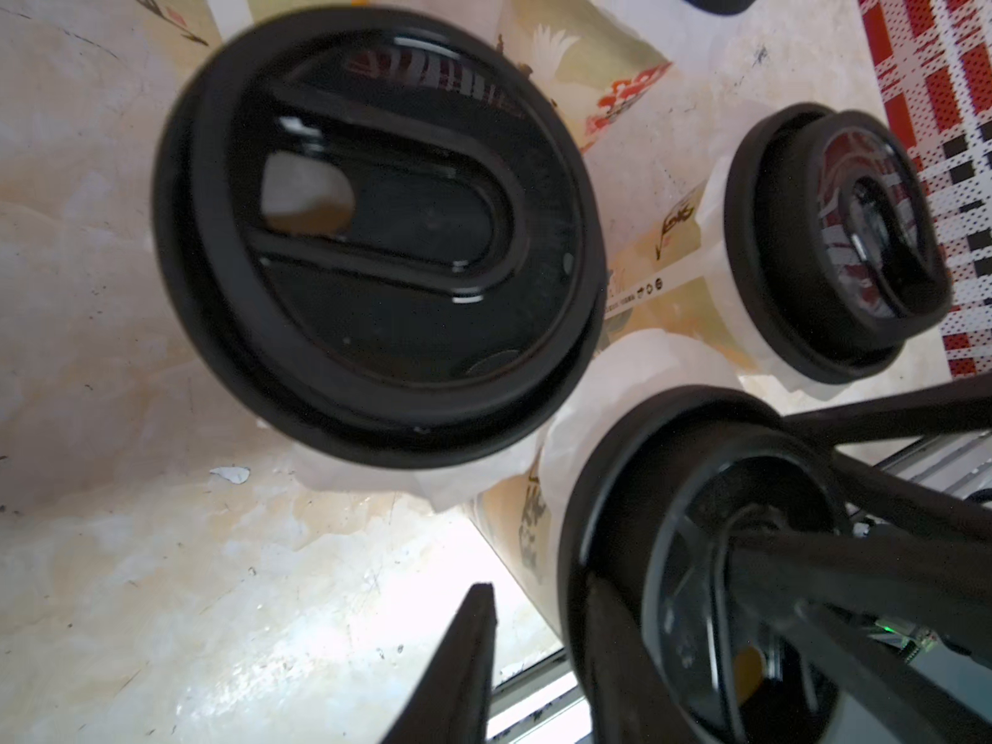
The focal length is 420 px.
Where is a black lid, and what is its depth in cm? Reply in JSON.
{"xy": [400, 323], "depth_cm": 7.1}
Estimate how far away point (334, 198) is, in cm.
7.2
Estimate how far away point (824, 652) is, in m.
0.087
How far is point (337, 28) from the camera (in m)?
0.070
